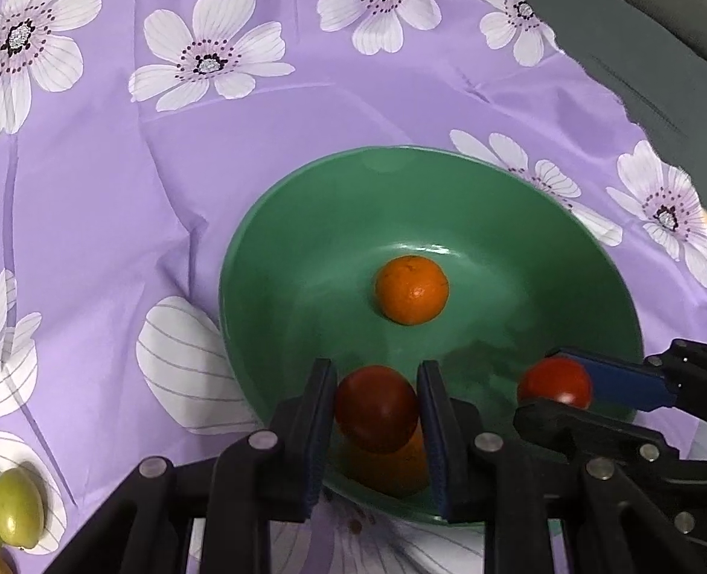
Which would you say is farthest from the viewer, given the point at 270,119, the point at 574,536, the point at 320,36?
the point at 320,36

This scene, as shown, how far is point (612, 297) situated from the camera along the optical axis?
16.8cm

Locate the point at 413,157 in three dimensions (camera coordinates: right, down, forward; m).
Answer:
(0.036, -0.078, 0.212)

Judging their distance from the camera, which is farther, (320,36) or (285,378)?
(320,36)

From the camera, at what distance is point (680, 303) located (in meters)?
0.293

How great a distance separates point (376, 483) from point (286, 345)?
85mm

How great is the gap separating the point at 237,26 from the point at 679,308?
0.686 meters

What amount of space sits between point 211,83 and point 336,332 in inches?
14.73

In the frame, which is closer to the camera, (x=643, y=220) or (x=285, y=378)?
(x=285, y=378)

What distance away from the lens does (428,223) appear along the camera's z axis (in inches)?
9.39

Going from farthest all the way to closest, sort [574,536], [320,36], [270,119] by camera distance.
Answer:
[320,36]
[270,119]
[574,536]

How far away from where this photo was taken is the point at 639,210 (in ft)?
1.395

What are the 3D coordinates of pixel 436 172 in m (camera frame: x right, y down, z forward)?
(0.051, -0.071, 0.218)

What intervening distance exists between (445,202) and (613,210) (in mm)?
324

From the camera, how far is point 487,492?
2.55 inches

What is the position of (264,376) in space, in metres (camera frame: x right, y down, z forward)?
(-0.040, 0.040, 0.157)

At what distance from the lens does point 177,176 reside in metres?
0.273

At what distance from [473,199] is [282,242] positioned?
0.404 ft

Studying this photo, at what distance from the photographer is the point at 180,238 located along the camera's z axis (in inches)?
8.69

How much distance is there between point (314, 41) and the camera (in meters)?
0.495

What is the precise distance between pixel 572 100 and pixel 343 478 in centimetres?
59.8

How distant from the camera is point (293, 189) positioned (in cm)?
18.2

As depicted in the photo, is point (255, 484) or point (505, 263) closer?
point (255, 484)
